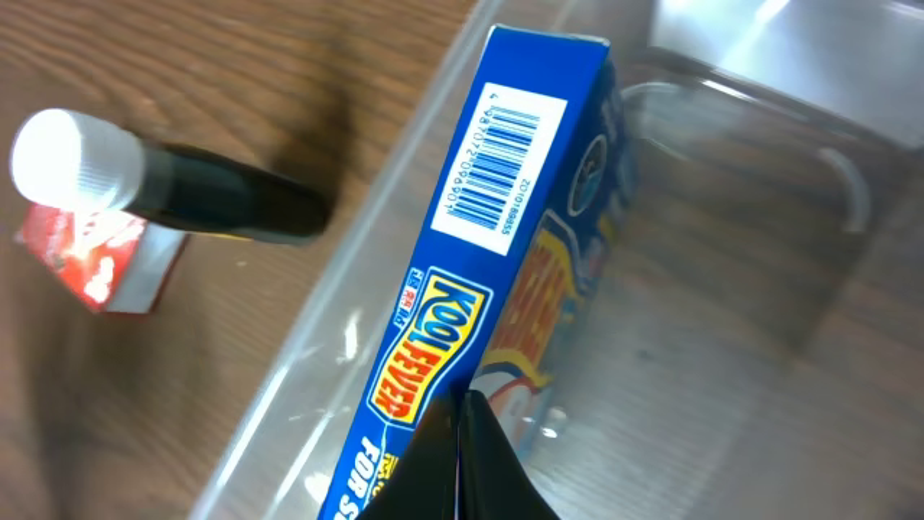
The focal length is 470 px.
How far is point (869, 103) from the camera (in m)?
0.17
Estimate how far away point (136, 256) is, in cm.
24.3
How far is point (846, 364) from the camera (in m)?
0.16
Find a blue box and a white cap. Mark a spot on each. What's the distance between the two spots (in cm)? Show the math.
Blue box: pixel (537, 178), depth: about 9.0 cm
White cap: pixel (78, 156), depth: about 13.5 cm
Gap in the image plane: about 12.7 cm
Depth gap = 13.5 - 9.0 = 4.5 cm
Straight-line distance = sqrt(gap in the image plane^2 + depth gap^2) = sqrt(12.7^2 + 4.5^2) = 13.5 cm
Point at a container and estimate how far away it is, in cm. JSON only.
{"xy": [739, 403], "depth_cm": 17.1}
